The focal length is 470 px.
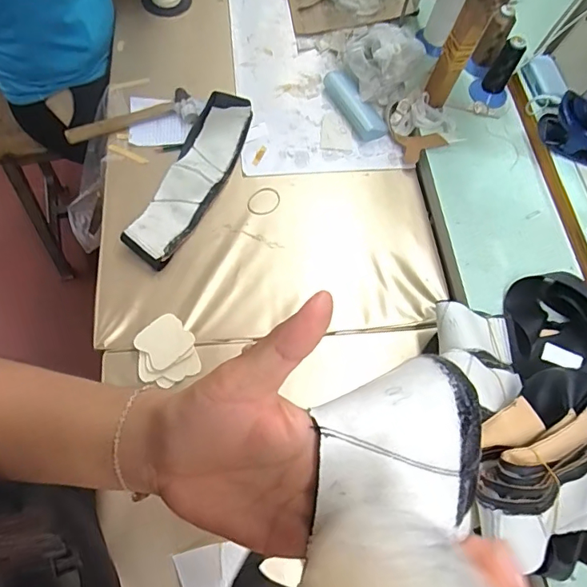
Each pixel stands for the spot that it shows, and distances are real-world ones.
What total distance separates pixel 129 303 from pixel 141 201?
0.192m

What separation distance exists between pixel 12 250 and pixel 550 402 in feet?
4.903

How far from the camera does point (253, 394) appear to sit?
19.8 cm

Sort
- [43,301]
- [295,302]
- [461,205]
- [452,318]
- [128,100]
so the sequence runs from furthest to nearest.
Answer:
[43,301]
[128,100]
[461,205]
[295,302]
[452,318]

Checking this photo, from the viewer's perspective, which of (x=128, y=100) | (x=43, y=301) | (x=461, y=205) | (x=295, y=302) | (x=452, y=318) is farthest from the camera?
(x=43, y=301)

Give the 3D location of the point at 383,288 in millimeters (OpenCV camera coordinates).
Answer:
(136, -8, 710)

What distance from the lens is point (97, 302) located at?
2.263 feet

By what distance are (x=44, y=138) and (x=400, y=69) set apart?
2.448ft

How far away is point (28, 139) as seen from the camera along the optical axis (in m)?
1.034

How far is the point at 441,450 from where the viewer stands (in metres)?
0.217

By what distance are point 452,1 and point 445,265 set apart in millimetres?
486

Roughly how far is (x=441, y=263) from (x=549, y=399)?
26.4 cm

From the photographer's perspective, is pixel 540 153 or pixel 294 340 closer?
pixel 294 340

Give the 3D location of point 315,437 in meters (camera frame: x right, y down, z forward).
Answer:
(0.010, 0.063, 0.206)

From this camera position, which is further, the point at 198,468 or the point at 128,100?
the point at 128,100

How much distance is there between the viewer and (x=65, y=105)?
0.904 metres

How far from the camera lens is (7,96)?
0.910 meters

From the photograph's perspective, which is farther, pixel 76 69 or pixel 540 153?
pixel 76 69

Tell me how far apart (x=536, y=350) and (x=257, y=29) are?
2.546 feet

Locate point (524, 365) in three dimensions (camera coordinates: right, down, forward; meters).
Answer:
(0.307, 0.096, 0.624)

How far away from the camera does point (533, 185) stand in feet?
2.581

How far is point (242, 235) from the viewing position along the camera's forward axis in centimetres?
74.6

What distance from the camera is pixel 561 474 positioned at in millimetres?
514
